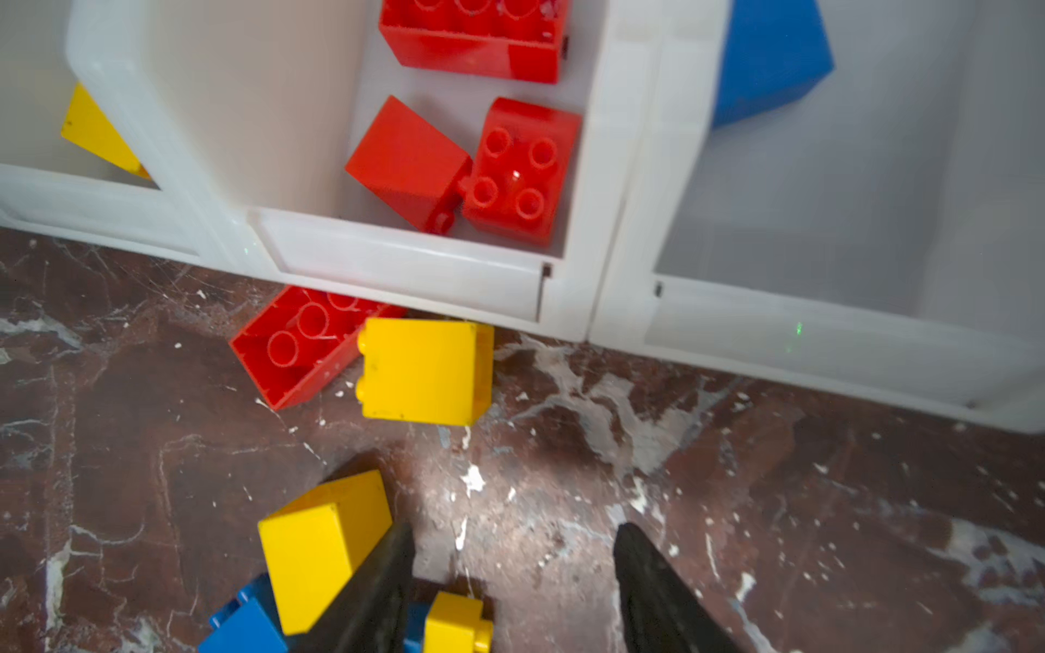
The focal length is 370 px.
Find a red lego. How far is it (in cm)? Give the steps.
Location: (477, 37)
Edges: (387, 41), (565, 41)
Apparent span = 565 - 387 = 178 px
Real span ≈ 6.5 cm
Distance from the camera = focal length * real span / apparent span = 370 * 6.5 / 178 = 13.5 cm
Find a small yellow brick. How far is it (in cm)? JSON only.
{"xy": [426, 379], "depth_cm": 12.2}
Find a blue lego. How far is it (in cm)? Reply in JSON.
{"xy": [778, 60], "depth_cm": 11.7}
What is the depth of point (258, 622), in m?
0.13
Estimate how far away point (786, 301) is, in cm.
9.3
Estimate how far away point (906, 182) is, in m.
0.13
